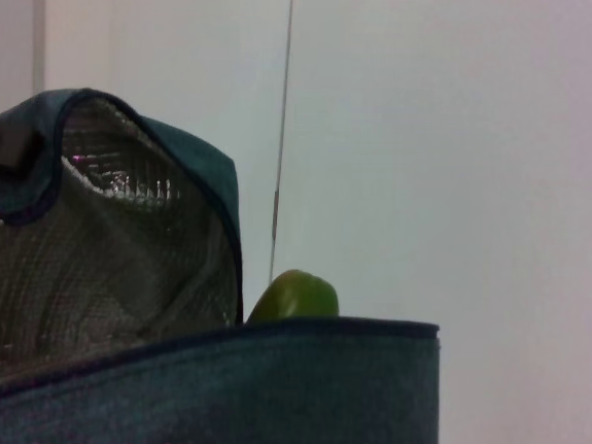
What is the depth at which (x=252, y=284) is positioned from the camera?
1.849 ft

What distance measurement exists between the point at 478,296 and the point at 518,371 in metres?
0.049

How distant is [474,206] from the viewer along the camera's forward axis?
382mm

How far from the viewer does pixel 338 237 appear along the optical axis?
18.67 inches

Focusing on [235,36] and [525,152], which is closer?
[525,152]

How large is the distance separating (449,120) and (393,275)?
114 millimetres

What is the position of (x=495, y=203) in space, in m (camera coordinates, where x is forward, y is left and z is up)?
(0.370, -0.118, 0.011)

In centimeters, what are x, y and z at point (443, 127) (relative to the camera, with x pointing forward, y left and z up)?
(39.3, -9.2, 5.9)

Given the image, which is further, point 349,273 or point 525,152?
point 349,273

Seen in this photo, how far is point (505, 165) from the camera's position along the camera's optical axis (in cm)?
36.3

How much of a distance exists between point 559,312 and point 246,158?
0.985 feet

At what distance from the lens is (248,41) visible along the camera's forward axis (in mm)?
541

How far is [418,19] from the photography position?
39.9 centimetres

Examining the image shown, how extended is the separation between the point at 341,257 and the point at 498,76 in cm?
17.7

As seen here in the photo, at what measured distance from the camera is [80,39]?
35.36 inches

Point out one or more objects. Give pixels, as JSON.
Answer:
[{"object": "bag", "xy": [213, 393]}, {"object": "cucumber", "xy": [290, 297]}]

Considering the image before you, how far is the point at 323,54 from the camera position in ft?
1.540
